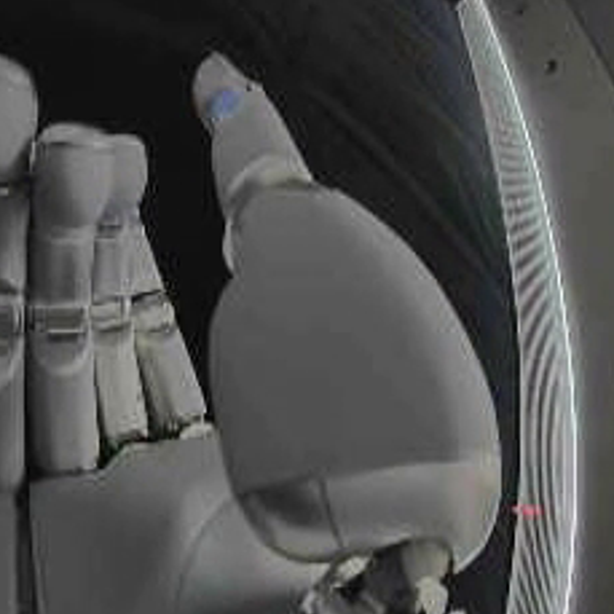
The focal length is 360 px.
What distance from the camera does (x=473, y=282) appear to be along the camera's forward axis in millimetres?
1491

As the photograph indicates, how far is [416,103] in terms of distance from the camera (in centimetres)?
146.6

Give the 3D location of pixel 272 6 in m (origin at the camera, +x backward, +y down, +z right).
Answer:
(-0.984, -0.759, -0.077)

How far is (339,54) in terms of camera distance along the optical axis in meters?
1.16

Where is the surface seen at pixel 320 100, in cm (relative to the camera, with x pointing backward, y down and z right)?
(-105.3, -50.5, 5.8)

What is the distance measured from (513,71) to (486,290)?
118.6cm

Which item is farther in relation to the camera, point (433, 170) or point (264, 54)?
point (433, 170)

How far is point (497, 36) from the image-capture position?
2.01 meters

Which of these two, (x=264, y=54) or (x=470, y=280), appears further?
(x=470, y=280)

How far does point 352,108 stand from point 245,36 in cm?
42.3

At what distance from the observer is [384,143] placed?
4.066 ft

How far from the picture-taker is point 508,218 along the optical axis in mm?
1780

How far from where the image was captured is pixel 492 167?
191.6 cm

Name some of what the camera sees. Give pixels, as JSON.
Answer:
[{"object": "open palm", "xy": [156, 387]}]

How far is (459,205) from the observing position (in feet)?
5.04

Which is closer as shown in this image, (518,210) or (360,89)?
(360,89)

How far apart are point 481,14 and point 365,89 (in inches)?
68.70

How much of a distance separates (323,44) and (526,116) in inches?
53.52
